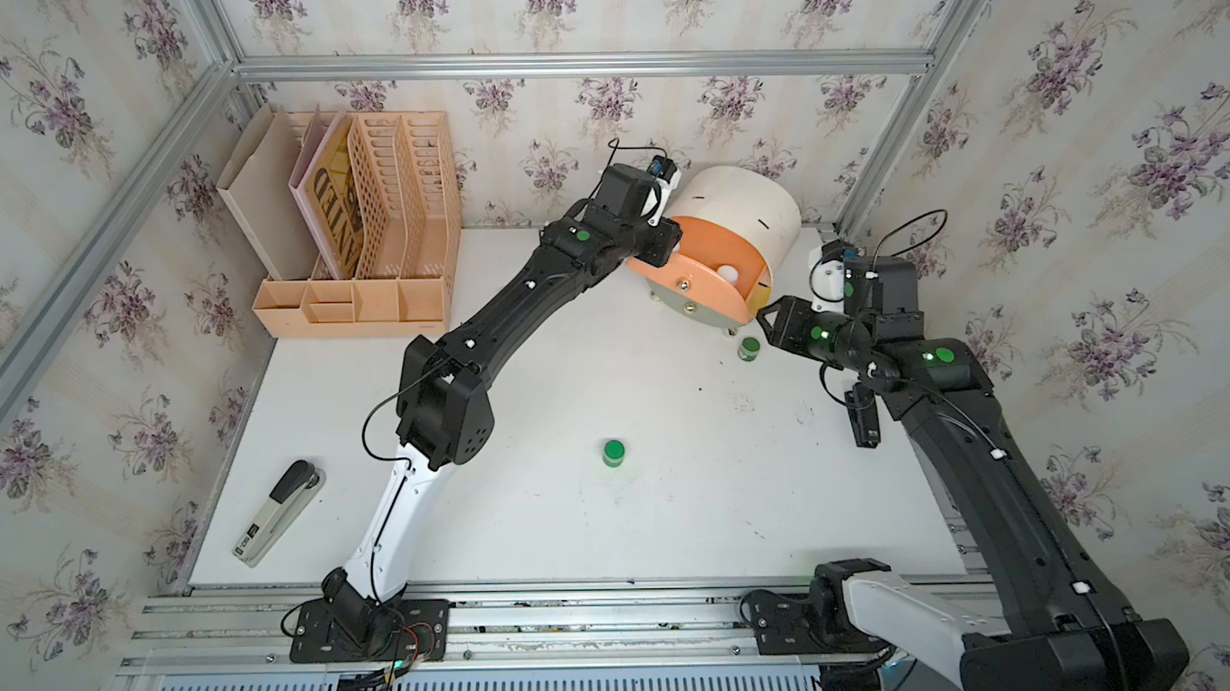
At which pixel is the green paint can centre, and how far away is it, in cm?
(615, 449), 88.1 cm
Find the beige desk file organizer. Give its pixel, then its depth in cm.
(386, 215), 121.7 cm
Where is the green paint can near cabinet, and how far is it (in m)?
(747, 352), 1.002 m
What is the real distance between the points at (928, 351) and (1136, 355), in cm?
38.4
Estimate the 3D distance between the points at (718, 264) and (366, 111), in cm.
70.5
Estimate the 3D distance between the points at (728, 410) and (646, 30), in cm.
66.1
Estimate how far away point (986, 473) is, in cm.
44.8
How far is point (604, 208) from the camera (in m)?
0.696
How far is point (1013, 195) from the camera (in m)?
0.846
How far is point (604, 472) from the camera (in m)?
0.892
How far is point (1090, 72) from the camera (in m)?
0.725
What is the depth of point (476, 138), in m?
1.106
